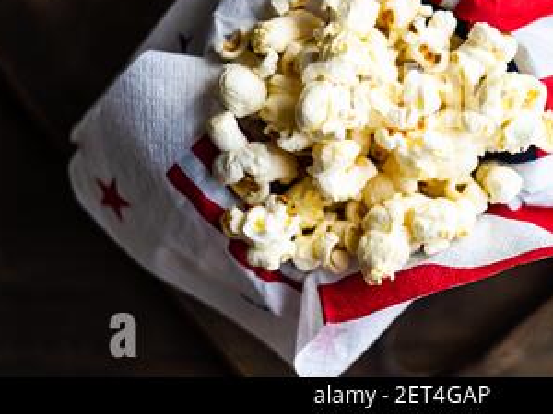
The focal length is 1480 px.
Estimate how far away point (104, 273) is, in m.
0.77
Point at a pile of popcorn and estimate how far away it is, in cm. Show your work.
Position in the image: (367, 131)
Edges: (216, 161), (544, 94)
Apparent size = sqrt((544 - 216)**2 + (161 - 94)**2) = 335 px
Physical size ~ 13.0 cm
Distance from the camera = focal length * physical size / apparent size = 1480 * 13.0 / 335 = 57.4 cm
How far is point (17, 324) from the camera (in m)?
0.77
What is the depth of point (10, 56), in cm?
74.5
